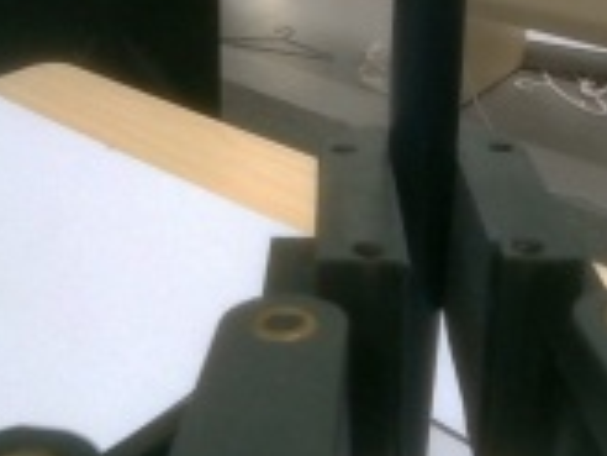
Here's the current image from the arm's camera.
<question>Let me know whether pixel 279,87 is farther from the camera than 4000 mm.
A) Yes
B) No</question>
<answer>B)</answer>
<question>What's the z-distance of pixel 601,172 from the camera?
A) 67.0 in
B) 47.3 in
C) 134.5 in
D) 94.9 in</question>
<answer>A)</answer>
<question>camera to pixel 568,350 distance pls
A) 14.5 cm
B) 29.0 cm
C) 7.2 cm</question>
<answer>C)</answer>
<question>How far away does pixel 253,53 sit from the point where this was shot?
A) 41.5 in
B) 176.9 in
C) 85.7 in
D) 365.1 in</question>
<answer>C)</answer>
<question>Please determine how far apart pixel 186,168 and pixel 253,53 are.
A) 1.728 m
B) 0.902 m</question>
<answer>A)</answer>
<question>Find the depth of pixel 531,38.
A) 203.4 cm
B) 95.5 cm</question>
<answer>A)</answer>
